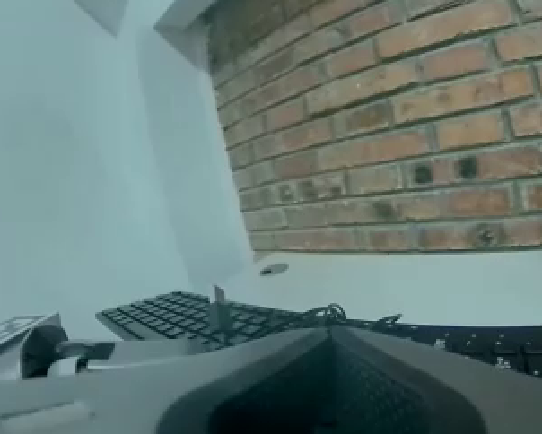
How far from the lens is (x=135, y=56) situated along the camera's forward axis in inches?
26.02

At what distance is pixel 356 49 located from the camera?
1.512ft

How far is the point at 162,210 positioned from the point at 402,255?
23.92 inches

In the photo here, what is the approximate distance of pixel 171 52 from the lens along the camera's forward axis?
716mm

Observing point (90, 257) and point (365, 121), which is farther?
point (90, 257)

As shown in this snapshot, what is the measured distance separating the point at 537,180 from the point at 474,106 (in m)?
0.162

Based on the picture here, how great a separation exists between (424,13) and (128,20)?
78.2cm

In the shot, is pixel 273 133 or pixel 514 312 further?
pixel 273 133

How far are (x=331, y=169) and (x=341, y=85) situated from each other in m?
0.181

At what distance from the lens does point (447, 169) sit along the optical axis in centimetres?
40.3

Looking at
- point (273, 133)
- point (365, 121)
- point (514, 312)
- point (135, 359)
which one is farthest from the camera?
point (273, 133)

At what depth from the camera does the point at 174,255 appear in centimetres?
76.2

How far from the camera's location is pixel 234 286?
2.028ft

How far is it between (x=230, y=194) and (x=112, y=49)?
58.9cm

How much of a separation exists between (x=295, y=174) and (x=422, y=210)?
1.022 ft

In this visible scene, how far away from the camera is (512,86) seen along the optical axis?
29.1 cm

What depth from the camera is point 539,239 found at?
31.6 cm

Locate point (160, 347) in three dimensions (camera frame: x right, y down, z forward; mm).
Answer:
(-78, 88, 179)

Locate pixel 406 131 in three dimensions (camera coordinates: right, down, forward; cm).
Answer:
(24.3, -15.7, 43.8)

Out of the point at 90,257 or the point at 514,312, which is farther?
the point at 90,257

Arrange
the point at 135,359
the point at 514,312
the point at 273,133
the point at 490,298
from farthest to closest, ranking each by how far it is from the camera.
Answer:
the point at 273,133, the point at 490,298, the point at 514,312, the point at 135,359

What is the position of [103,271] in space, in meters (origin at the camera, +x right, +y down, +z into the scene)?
(-0.447, 0.145, 0.692)

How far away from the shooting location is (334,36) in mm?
484
